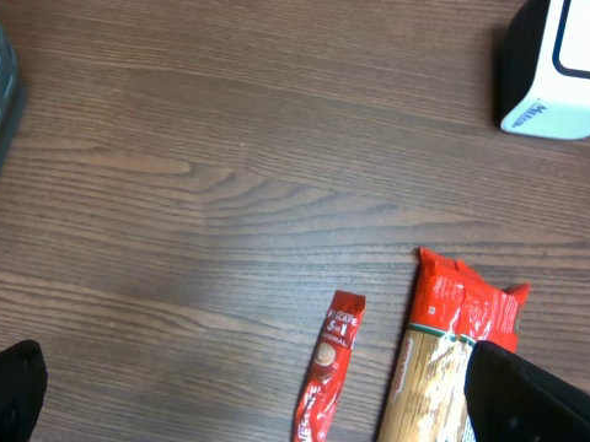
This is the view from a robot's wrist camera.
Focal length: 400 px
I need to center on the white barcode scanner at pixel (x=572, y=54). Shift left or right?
I'm going with right.

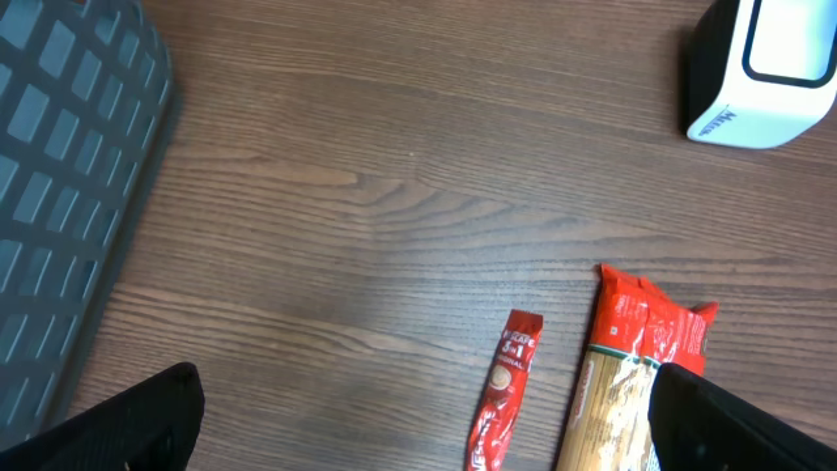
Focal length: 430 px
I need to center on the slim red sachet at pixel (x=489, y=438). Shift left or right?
I'm going with right.

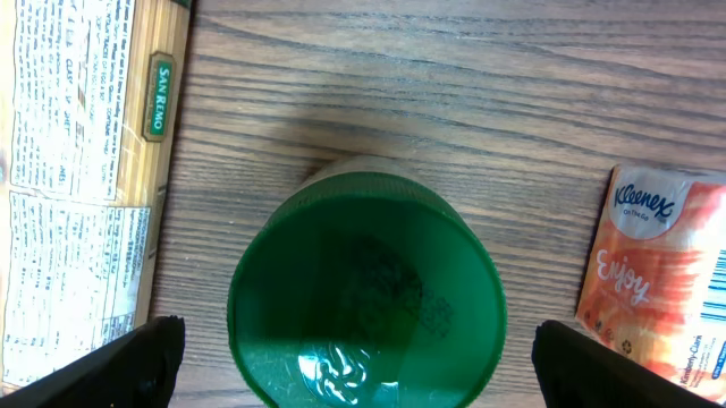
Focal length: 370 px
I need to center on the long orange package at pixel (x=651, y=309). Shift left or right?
I'm going with right.

